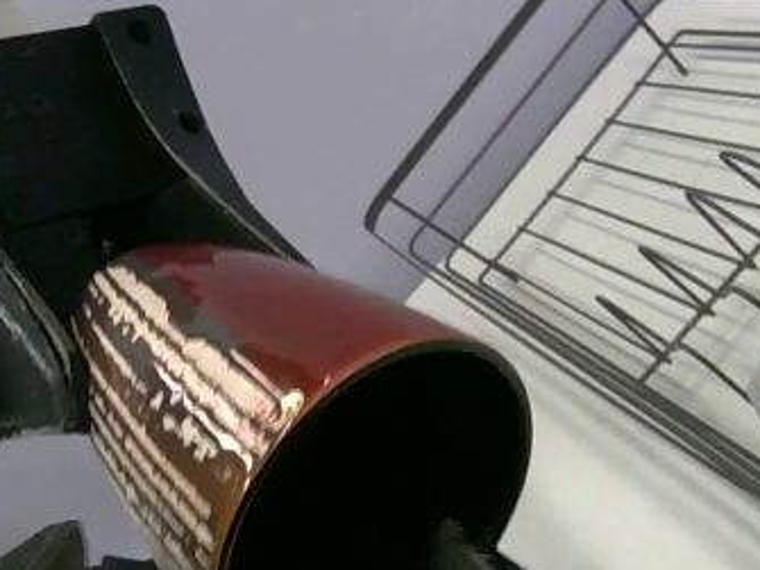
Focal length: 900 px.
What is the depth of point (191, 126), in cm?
23.1
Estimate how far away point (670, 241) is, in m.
0.51
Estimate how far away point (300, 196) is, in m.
0.72
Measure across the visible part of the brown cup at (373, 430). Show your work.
Physical span ≈ 6.8 cm
Opposite edges: (137, 521), (516, 376)
Span in the image = √((516 - 137)² + (521 - 376)²) = 406 px
